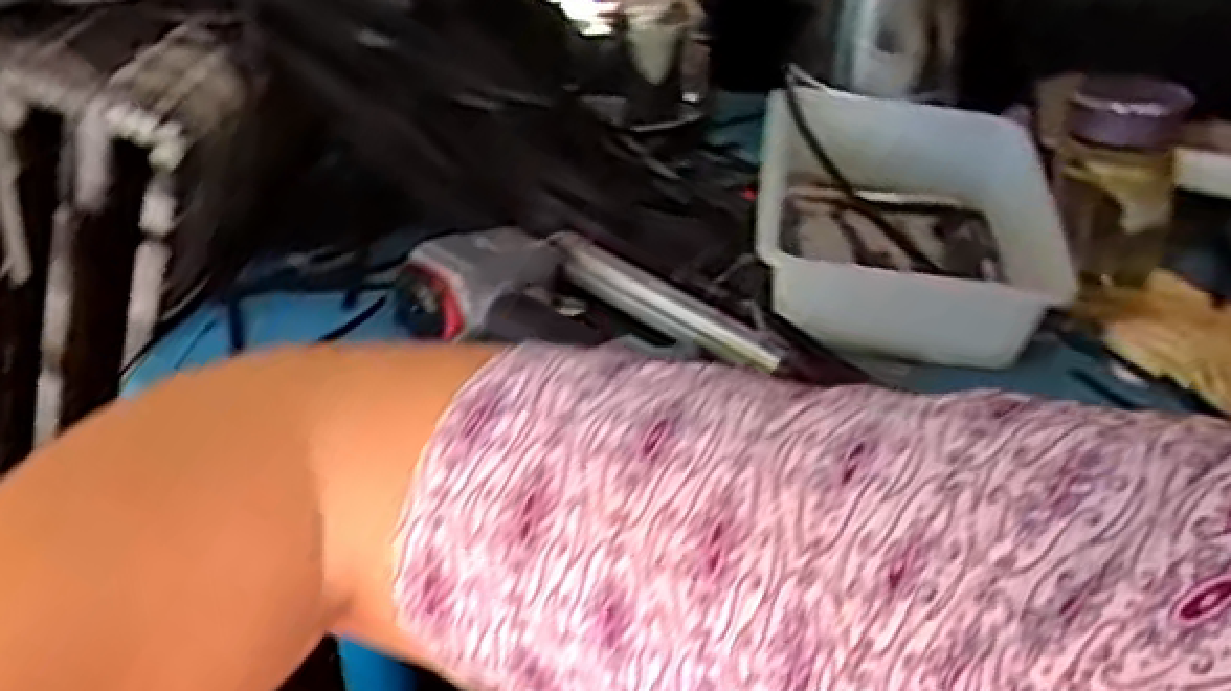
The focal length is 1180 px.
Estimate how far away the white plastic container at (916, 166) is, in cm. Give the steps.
Opposite edges: (755, 244), (1067, 244)
Actual span: about 23.5 cm
Apparent span = 1067 - 755 = 312 px
Depth = focal length * actual span / apparent span = 1180 * 23.5 / 312 = 88.9 cm
